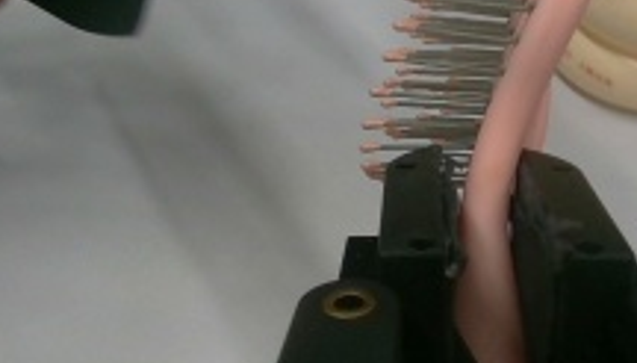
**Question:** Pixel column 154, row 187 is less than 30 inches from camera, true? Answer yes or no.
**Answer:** Yes.

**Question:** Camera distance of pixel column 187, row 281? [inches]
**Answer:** 9.9 inches.

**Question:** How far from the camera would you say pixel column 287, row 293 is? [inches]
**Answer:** 9.6 inches.

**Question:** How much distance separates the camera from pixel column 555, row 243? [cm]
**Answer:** 7.6 centimeters.

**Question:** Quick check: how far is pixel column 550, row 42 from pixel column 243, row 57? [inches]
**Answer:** 10.0 inches.

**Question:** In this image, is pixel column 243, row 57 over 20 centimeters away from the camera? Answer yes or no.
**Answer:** Yes.

